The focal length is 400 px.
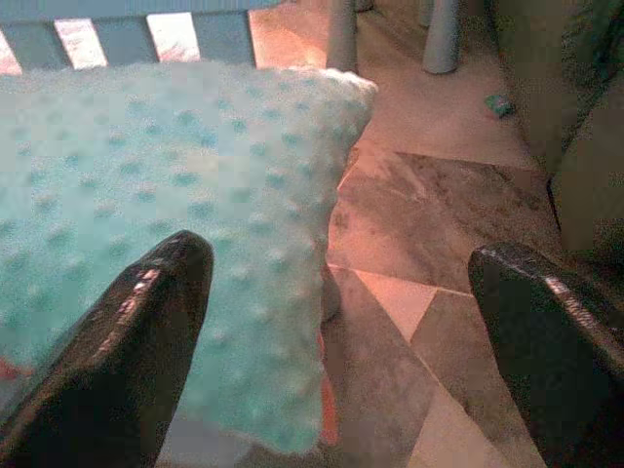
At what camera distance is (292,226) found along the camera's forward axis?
18.9cm

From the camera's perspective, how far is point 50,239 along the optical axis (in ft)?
0.55

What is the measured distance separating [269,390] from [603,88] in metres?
0.60

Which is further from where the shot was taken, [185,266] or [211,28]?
[211,28]

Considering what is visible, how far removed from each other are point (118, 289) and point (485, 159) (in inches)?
34.60

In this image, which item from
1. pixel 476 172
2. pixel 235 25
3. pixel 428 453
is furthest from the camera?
pixel 476 172

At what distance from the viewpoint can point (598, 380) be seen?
6.0 cm

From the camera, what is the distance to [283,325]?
169 mm

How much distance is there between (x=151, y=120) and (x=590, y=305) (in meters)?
0.21

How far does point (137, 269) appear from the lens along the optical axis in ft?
0.24

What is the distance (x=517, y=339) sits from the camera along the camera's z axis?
8.1cm

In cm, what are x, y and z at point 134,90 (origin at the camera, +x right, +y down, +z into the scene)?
(-10.3, -7.8, 22.5)

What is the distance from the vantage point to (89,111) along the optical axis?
21.3 cm

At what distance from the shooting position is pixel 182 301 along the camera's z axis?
0.08 metres

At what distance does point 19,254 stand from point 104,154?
5.9 centimetres

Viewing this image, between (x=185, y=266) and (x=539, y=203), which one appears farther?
(x=539, y=203)

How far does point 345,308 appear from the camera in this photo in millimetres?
669

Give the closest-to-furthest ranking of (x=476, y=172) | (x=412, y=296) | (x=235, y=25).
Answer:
(x=235, y=25)
(x=412, y=296)
(x=476, y=172)

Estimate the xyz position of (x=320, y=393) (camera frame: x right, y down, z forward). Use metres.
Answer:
(0.003, 0.082, 0.194)

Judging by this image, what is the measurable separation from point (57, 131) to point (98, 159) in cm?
3.7

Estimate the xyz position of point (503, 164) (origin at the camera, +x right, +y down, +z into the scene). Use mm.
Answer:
(399, -131, 825)

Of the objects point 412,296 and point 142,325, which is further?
point 412,296

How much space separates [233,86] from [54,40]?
26.1 centimetres
